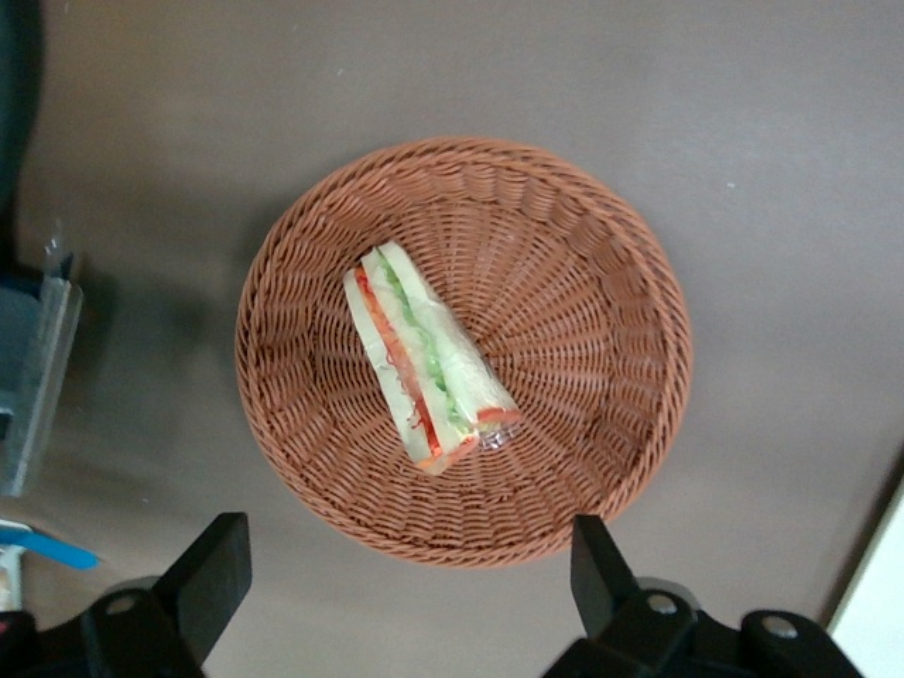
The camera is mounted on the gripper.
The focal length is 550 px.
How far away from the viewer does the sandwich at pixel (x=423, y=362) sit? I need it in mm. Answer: 305
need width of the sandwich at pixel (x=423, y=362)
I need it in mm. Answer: 59
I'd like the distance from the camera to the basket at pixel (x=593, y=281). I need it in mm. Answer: 370
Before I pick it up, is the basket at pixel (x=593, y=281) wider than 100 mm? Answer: Yes
